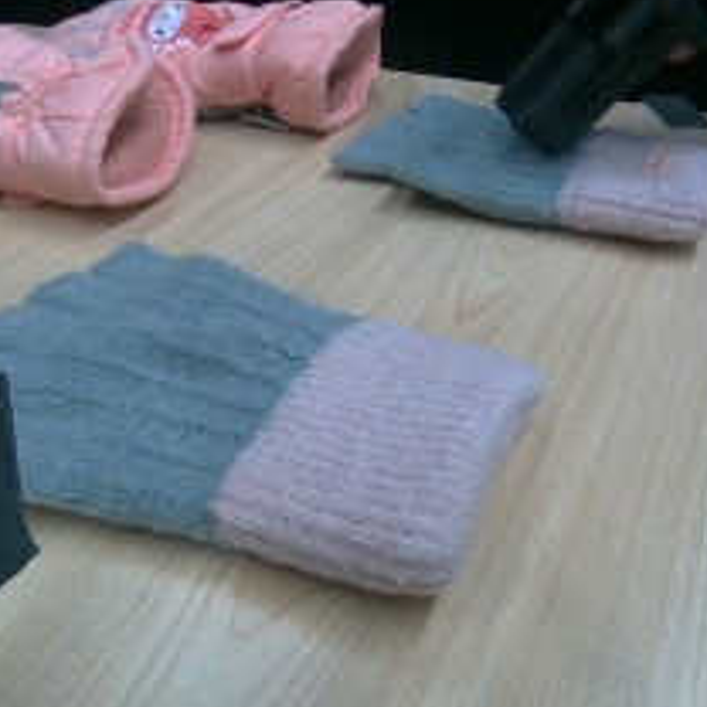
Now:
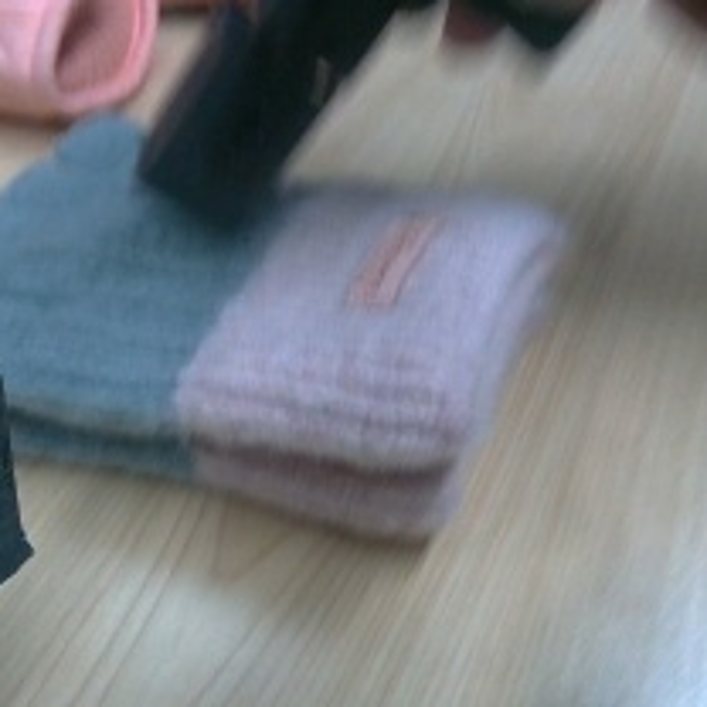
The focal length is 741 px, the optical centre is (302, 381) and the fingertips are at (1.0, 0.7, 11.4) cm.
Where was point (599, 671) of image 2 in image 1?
out of view
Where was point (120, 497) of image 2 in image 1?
[144, 557]
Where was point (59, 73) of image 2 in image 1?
[103, 169]
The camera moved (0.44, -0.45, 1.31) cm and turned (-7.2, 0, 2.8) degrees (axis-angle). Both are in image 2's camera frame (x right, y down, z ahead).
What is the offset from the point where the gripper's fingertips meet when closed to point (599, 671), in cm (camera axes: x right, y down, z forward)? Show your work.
Same point in image 1: out of view, so can't triangulate
Depth by eye ~ 12.2 cm
Right of the camera = (x - centre x) * depth / focal length = (599 - 302) * 12.2 / 741 = 4.9 cm
Down from the camera = (y - centre y) * depth / focal length = (671 - 381) * 12.2 / 741 = 4.8 cm
From the fingertips = (right, down, depth) - fingertips = (4.9, 4.8, 12.2) - (1.0, 0.7, 11.4) = (3.9, 4.1, 0.8) cm
Between the fingers? no
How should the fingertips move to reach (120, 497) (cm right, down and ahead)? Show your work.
Same point in image 1: (144, 557)
Lens distortion: small
With the camera's turn undone = (144, 557) rotated by (7.2, 0, -2.8) degrees = (154, 468)
Parallax in x = 154 - 120 = 34 px
Pixels from centre = 154 - 302 = -148 px
Depth = (focal length * move right - pixels from centre * move ahead) / parallax = (741 * 0.44 - (-148) * 1.31) / 34 = (326.04 - (-193.88)) / 34 = 519.92 / 34 = 15.3 cm
Right of the camera = (x - centre x) * depth / focal length = (120 - 302) * 15.3 / 741 = -3.8 cm
Down from the camera = (y - centre y) * depth / focal length = (497 - 381) * 15.3 / 741 = 2.4 cm
From the fingertips = (right, down, depth) - fingertips = (-3.8, 2.4, 15.3) - (1.0, 0.7, 11.4) = (-4.8, 1.7, 3.9) cm
Between the fingers? no
